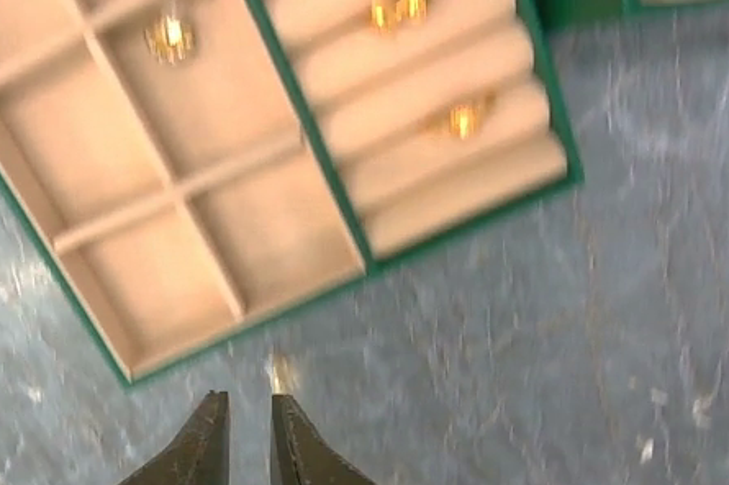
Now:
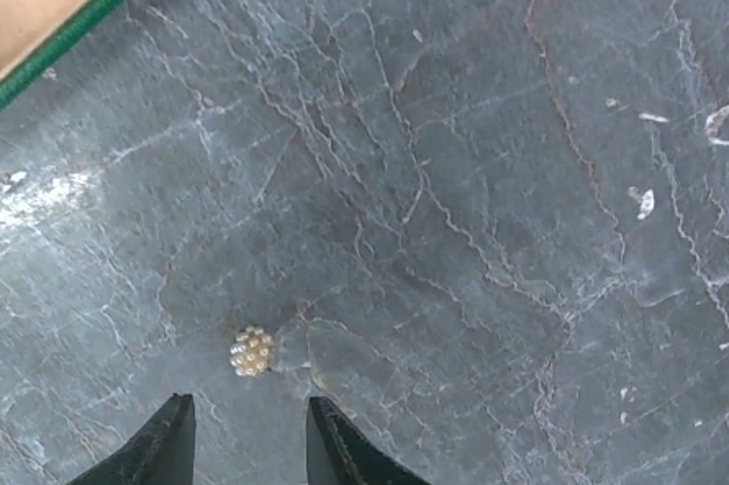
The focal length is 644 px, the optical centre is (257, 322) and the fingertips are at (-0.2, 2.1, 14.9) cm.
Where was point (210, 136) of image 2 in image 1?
[370, 356]
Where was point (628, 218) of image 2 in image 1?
[633, 458]
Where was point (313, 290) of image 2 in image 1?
[409, 462]
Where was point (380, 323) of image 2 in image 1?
out of view
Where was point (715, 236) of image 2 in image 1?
[692, 483]
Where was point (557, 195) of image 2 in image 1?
[587, 434]
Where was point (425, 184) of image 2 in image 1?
[500, 409]
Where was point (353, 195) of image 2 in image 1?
[451, 407]
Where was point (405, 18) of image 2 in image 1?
[510, 310]
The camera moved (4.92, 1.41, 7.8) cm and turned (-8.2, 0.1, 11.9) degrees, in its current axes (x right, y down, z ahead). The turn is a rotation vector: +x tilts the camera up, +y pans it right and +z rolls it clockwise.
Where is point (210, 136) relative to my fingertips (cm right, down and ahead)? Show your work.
Same point in image 1: (370, 356)
Lens distortion: small
Without the rotation = (370, 356) rotated by (8.2, -0.1, -11.9) degrees = (364, 240)
Shift in x = 364 - 210 = 154 px
Pixels from centre = 364 - 257 = 107 px
Depth = (focal length * move right - pixels from centre * move ahead) / shift = (644 * 4.92 - 107 * 7.8) / 154 = (3168.48 - 834.6) / 154 = 2333.88 / 154 = 15.2 cm
Right of the camera = (x - centre x) * depth / focal length = (210 - 257) * 15.2 / 644 = -1.1 cm
Down from the camera = (y - centre y) * depth / focal length = (136 - 322) * 15.2 / 644 = -4.4 cm
Offset = (right, down, depth) - fingertips = (-1.1, -4.4, 15.2) - (-0.2, 2.1, 14.9) = (-0.9, -6.5, 0.3) cm
If I closed now, would that point be between the fingertips? no
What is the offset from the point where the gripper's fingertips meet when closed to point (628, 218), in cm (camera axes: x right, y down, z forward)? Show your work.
Same point in image 1: (633, 458)
Lens distortion: small
Without the rotation = (633, 458) rotated by (8.2, -0.1, -11.9) degrees = (638, 286)
Shift in y = 286 - 218 = 68 px
Pixels from centre = 286 - 322 = -36 px
Depth = (focal length * move down - pixels from centre * move ahead) / shift = (644 * 1.41 - (-36) * 7.8) / 68 = (908.04 - (-280.8)) / 68 = 1188.84 / 68 = 17.5 cm
Right of the camera = (x - centre x) * depth / focal length = (628 - 257) * 17.5 / 644 = 10.1 cm
Down from the camera = (y - centre y) * depth / focal length = (218 - 322) * 17.5 / 644 = -2.8 cm
Offset = (right, down, depth) - fingertips = (10.1, -2.8, 17.5) - (-0.2, 2.1, 14.9) = (10.3, -4.9, 2.6) cm
If I closed now, would that point be between the fingertips? no
